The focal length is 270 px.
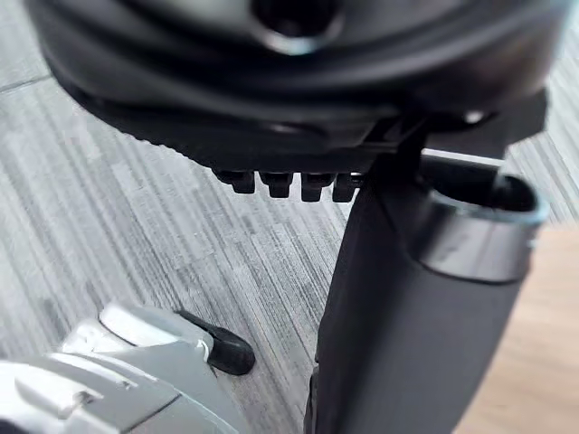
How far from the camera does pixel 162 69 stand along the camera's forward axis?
0.141ft

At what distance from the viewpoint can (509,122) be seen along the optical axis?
4.7 centimetres

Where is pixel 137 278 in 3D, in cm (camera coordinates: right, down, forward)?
(-32.2, 9.2, 53.5)

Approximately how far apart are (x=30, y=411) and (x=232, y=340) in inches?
19.08

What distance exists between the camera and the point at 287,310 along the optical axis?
0.596 metres

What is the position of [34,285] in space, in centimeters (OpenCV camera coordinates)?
(-48.2, 9.8, 48.3)

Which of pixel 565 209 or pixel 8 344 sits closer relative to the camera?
pixel 8 344

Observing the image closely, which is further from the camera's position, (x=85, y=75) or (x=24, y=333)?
(x=24, y=333)

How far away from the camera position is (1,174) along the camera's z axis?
50.0cm

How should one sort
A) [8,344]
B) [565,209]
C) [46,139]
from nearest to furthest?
[8,344] < [46,139] < [565,209]

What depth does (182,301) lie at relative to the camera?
54.7 cm

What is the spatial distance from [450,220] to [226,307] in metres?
0.578

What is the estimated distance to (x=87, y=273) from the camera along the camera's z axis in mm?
512

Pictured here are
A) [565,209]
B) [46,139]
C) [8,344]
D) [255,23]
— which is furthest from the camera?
[565,209]

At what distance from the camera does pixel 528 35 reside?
0.125 ft

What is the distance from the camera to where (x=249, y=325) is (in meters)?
0.571

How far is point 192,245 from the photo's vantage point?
570 millimetres

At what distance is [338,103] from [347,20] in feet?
0.037

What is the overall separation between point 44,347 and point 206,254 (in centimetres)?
31.4

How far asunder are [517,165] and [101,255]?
1.175 meters

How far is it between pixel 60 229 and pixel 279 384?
0.530m

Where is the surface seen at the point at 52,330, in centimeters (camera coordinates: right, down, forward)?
(-44.3, 17.7, 47.7)

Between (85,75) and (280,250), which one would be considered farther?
(280,250)
